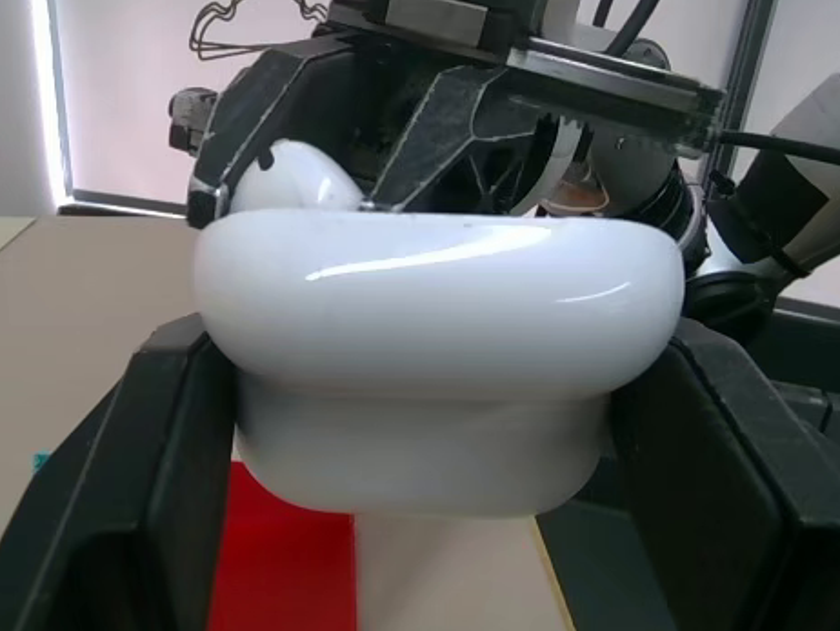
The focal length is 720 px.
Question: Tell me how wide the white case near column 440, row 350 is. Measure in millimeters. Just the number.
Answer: 45

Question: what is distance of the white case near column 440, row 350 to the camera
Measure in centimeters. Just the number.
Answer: 7.5

